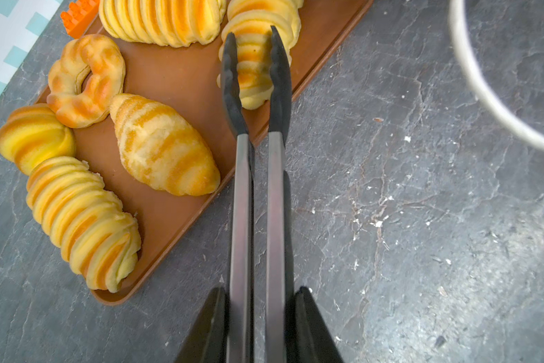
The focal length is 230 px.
- To set a sponge in the opposite half of the image from the orange toy brick at pixel (x=81, y=13), should the robot put it in the right or left half?
[a] left
[b] right
- [b] right
- Suppose the right side of the image were blacked out. Would the orange-yellow pastry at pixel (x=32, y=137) be hidden?
[a] no
[b] yes
- [a] no
- On a round trip from its current spot to the orange-yellow pastry and back, does the gripper's return leg head left in the camera view?
[a] no
[b] yes
- [a] no
- Scanning the photo bottom row first and moving up, which gets encountered earlier, the orange-yellow pastry or the orange toy brick at pixel (x=81, y=13)?
[a] the orange-yellow pastry
[b] the orange toy brick
- [a] the orange-yellow pastry
- In the picture, is moving to the plain orange-brown tray at pixel (x=172, y=76) from the centre a move towards or away from the left edge?
[a] towards
[b] away from
- [a] towards
- If you scatter-plot the objects' pixel coordinates on matplotlib's default y-up axes without inverting them, which of the orange-yellow pastry or the orange toy brick at pixel (x=81, y=13) is plotted higher?
[a] the orange-yellow pastry
[b] the orange toy brick
- [a] the orange-yellow pastry
